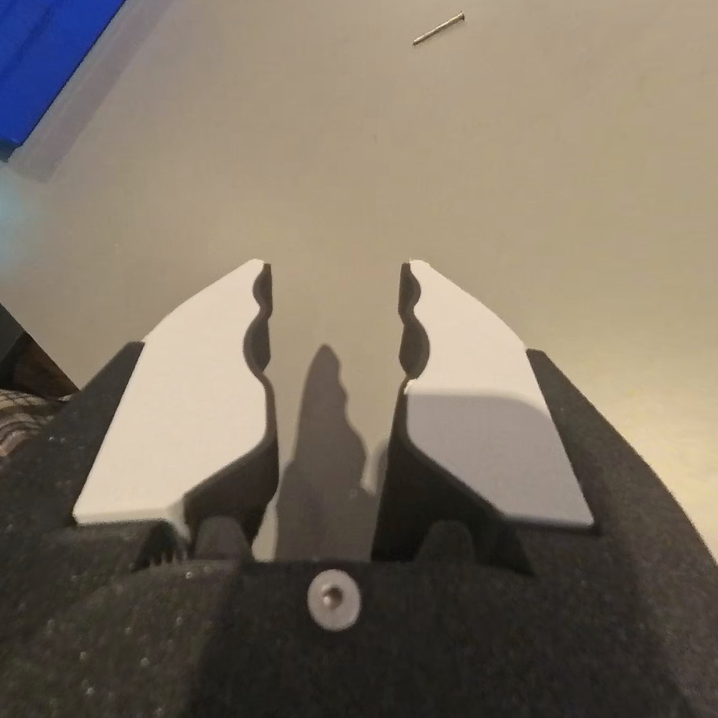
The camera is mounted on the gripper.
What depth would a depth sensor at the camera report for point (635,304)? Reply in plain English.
Point (635,304) sits 19.9 cm from the camera.

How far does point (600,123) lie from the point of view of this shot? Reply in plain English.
Point (600,123) is at a depth of 22.0 cm.

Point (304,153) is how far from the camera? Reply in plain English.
The camera is separated from point (304,153) by 28.6 cm.

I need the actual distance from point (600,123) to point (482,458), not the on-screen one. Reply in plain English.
As the crow flies, point (600,123) to point (482,458) is 22.8 cm.

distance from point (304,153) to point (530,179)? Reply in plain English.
In the real scene, point (304,153) and point (530,179) are separated by 15.0 cm, point to point.

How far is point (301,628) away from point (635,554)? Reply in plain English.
Measured point to point, point (301,628) and point (635,554) are 4.5 cm apart.

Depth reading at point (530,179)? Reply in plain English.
Along the camera's viewing axis, point (530,179) is 22.7 cm out.

